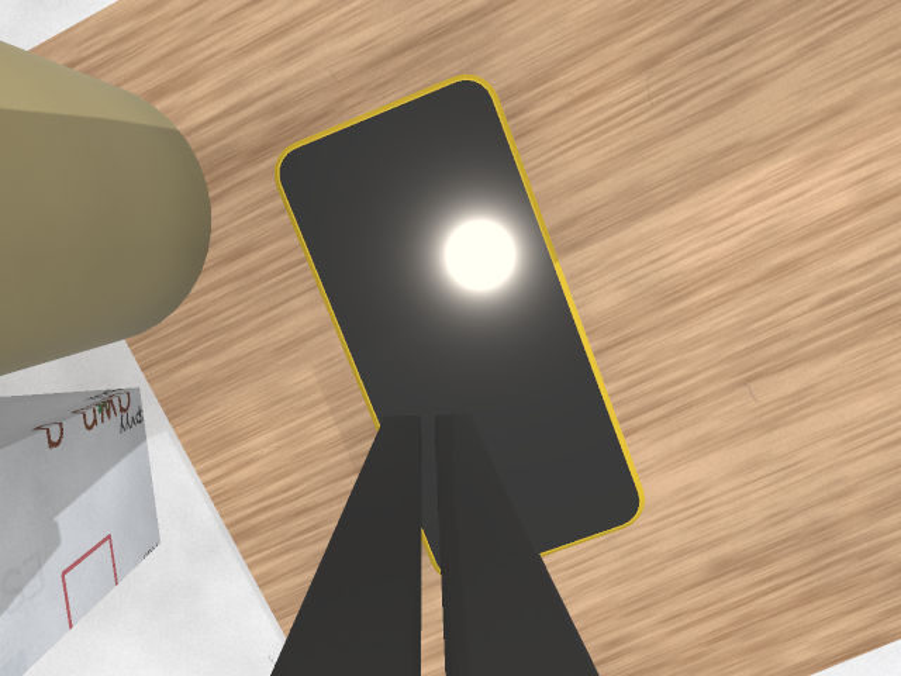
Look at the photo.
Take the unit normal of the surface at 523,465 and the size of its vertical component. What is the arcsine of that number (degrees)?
90 deg
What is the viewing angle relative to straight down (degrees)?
8 deg
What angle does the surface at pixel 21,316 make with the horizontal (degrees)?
90 deg
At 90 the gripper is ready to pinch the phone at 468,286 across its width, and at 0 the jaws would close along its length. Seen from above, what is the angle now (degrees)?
70 deg
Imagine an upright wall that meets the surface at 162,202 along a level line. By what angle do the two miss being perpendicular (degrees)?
90 deg
